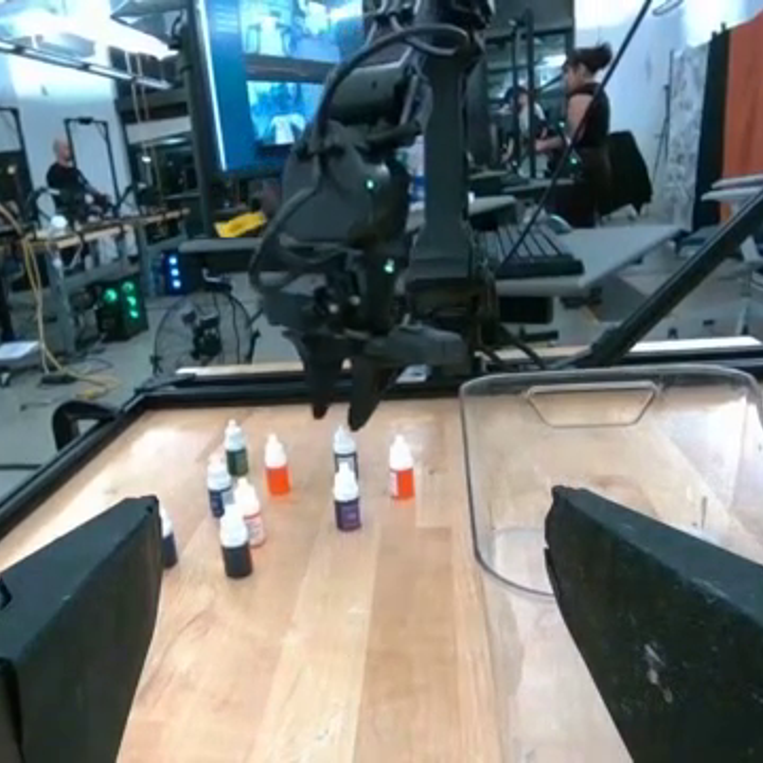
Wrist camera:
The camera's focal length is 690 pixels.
Measured from the fingertips, the small food coloring bottle at (348, 486) is 39 centimetres away.
